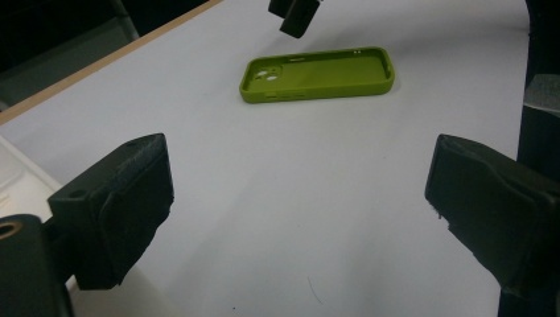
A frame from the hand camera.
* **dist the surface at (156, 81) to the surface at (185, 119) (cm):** 11.3
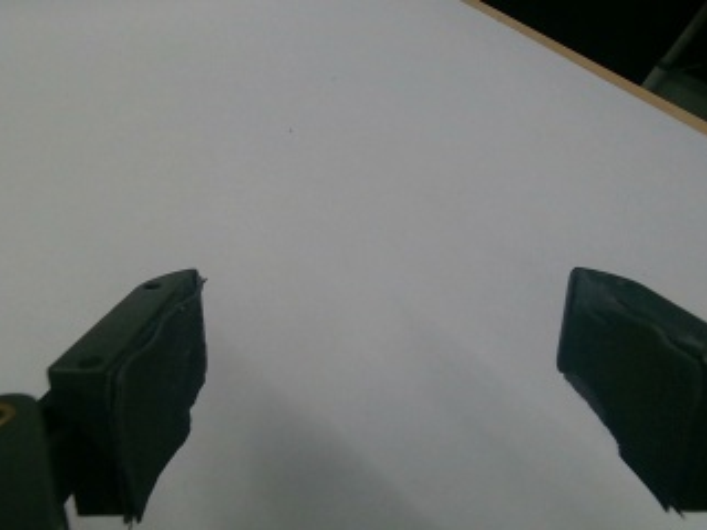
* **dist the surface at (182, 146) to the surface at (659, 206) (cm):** 24.4
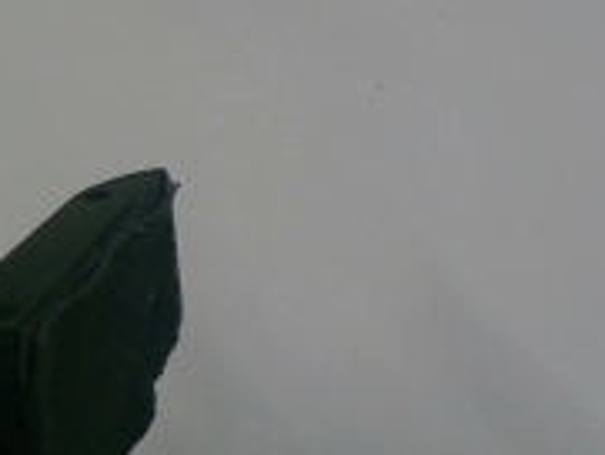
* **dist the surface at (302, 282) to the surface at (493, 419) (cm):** 5.9
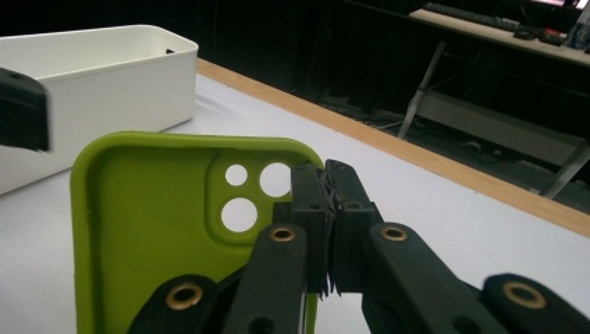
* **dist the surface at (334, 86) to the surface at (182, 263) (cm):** 219.4
